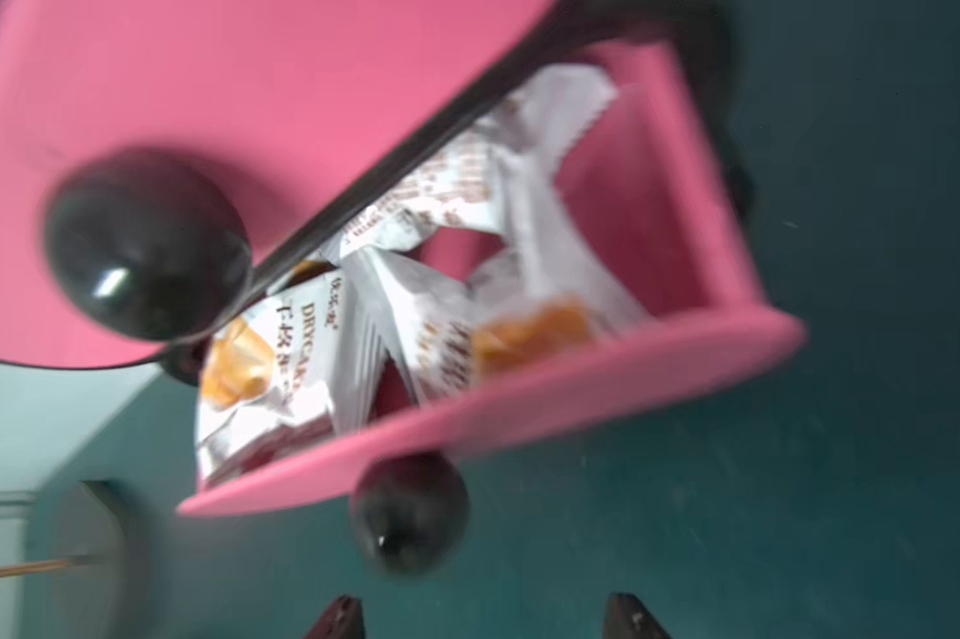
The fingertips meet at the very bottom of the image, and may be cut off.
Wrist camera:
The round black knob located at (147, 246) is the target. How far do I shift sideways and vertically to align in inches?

Left 2.1 inches, then up 2.9 inches

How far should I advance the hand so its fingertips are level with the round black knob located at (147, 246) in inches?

0.4 inches

